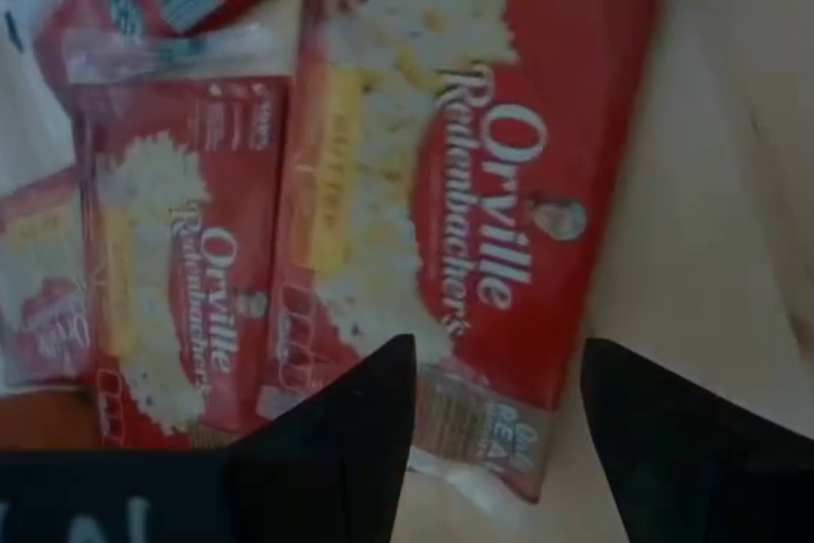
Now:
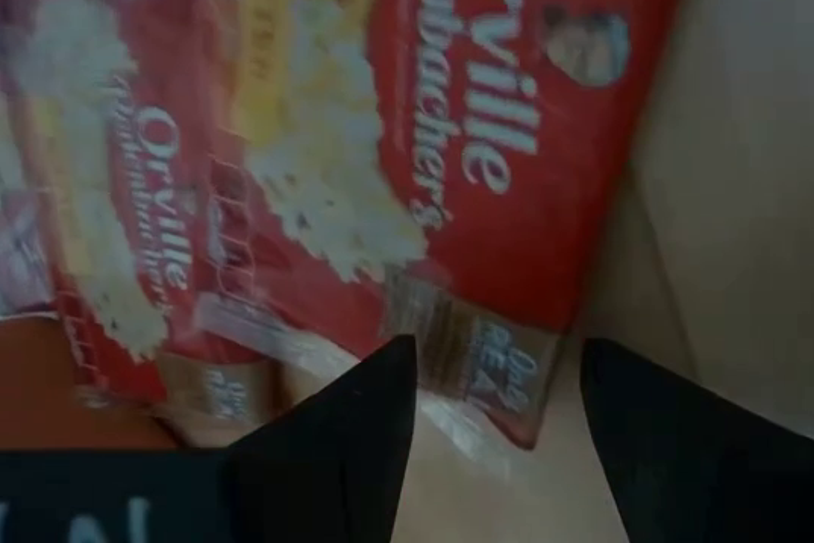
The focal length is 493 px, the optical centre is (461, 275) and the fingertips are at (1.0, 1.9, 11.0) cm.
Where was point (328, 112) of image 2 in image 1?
[376, 254]
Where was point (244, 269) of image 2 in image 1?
[302, 366]
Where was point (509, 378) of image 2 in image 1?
[516, 446]
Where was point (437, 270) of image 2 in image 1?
[459, 365]
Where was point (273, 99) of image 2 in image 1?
[340, 245]
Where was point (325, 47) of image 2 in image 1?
[378, 210]
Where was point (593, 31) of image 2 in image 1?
[562, 207]
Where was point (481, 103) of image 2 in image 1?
[490, 250]
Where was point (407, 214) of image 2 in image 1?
[438, 325]
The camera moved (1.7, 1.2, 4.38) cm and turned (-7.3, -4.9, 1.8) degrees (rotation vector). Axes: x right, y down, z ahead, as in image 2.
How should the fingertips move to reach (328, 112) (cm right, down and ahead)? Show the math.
In image 1: (376, 254)
Lens distortion: small
Corrected for the turn = (376, 254) rotated by (7.3, 4.9, -1.8) degrees = (416, 193)
Shift in x = 416 - 328 = 88 px
Pixels from centre = 416 - 461 = -45 px
Depth = (focal length · move right - pixels from centre · move ahead) / shift = (493 · 1.7 - (-45) · 4.38) / 88 = (838.1 - (-197.1)) / 88 = 1035.2 / 88 = 11.8 cm
Right of the camera = (x - centre x) · depth / focal length = (328 - 461) · 11.8 / 493 = -3.2 cm
Down from the camera = (y - centre y) · depth / focal length = (112 - 275) · 11.8 / 493 = -3.9 cm
From the fingertips = (right, down, depth) - fingertips = (-3.2, -3.9, 11.8) - (1.0, 1.9, 11.0) = (-4.2, -5.8, 0.8) cm
Between the fingers? no
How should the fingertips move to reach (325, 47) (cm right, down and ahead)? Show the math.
In image 1: (378, 210)
Lens distortion: small
Corrected for the turn = (378, 210) rotated by (7.3, 4.9, -1.8) degrees = (416, 148)
Shift in y = 148 - 47 = 101 px
Pixels from centre = 148 - 275 = -127 px
Depth = (focal length · move down - pixels from centre · move ahead) / shift = (493 · 1.2 - (-127) · 4.38) / 101 = (591.6 - (-556.26)) / 101 = 1147.86 / 101 = 11.4 cm
Right of the camera = (x - centre x) · depth / focal length = (325 - 461) · 11.4 / 493 = -3.1 cm
Down from the camera = (y - centre y) · depth / focal length = (47 - 275) · 11.4 / 493 = -5.3 cm
From the fingertips = (right, down, depth) - fingertips = (-3.1, -5.3, 11.4) - (1.0, 1.9, 11.0) = (-4.1, -7.2, 0.4) cm
Between the fingers? no
